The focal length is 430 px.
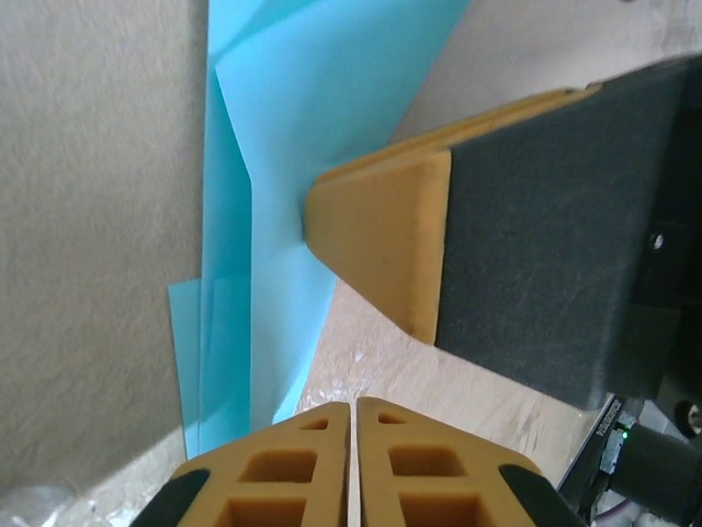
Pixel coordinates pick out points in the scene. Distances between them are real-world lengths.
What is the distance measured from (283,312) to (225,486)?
0.050 meters

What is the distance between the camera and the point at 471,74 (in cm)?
14.1

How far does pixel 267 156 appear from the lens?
96 millimetres

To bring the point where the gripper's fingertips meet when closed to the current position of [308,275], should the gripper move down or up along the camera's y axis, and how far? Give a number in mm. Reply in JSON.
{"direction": "up", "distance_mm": 31}

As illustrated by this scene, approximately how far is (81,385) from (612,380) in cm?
9.5

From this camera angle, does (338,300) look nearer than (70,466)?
No

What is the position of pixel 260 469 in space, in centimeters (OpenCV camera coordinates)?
(-1.4, 3.5, 7.1)

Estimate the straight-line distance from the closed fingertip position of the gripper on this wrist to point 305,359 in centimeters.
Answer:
2.6

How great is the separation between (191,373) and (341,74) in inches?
3.13

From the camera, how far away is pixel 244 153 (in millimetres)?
92

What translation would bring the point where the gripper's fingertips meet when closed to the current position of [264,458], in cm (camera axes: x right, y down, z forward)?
(-1.4, -0.1, -2.3)

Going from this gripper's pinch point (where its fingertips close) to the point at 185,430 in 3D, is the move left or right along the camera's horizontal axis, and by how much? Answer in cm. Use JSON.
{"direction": "left", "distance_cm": 3.7}

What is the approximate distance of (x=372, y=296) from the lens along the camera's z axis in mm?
86

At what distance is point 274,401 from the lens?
0.112 metres

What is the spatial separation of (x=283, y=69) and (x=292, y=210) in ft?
0.103

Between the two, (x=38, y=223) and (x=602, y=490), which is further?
(x=602, y=490)

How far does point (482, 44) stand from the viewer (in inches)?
5.58

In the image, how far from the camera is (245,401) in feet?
0.348

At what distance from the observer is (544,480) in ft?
0.195

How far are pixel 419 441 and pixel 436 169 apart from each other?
0.045 metres

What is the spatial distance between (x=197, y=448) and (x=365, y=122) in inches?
3.60

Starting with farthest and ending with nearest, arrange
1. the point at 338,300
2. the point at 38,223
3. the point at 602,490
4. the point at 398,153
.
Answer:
the point at 602,490
the point at 338,300
the point at 398,153
the point at 38,223

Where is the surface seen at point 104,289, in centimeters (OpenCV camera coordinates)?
(-4.5, 0.5, 7.9)

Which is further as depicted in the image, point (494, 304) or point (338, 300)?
point (338, 300)

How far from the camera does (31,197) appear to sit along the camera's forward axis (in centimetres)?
6.9

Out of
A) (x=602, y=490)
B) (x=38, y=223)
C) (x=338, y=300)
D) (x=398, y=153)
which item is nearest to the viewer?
(x=38, y=223)

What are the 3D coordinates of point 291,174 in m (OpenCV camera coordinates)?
(-0.013, -0.020, 0.100)
